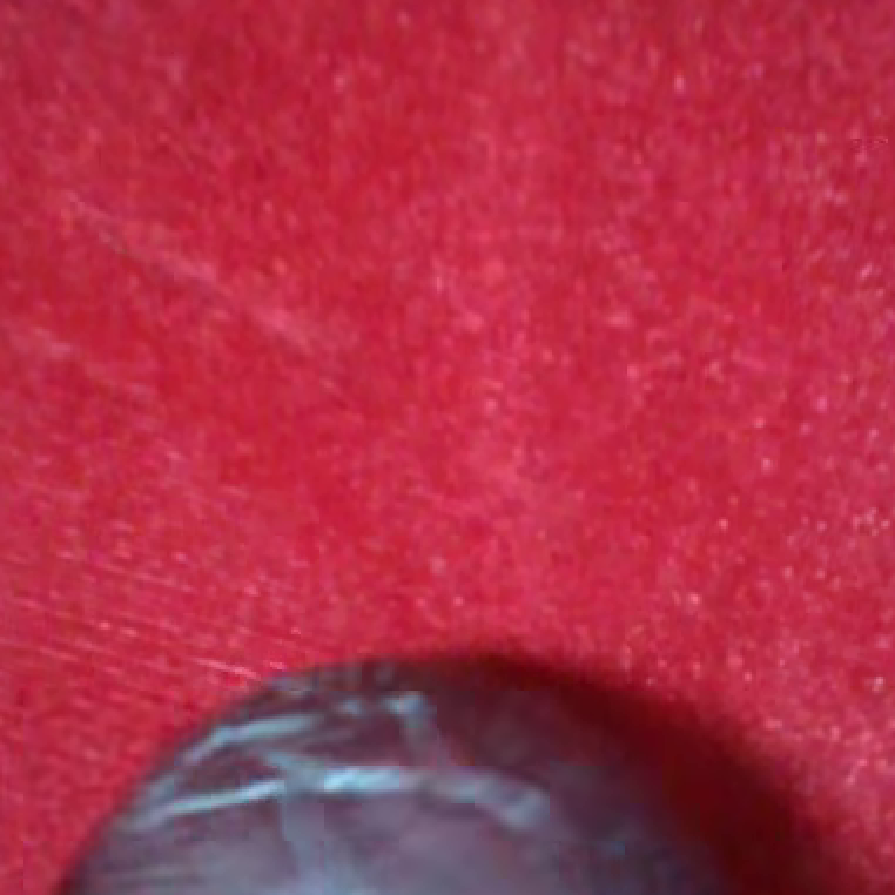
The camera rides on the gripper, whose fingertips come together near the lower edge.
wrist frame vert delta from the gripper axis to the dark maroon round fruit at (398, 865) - 0.4 inches up.
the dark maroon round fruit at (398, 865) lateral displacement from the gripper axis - 0.4 inches to the left.
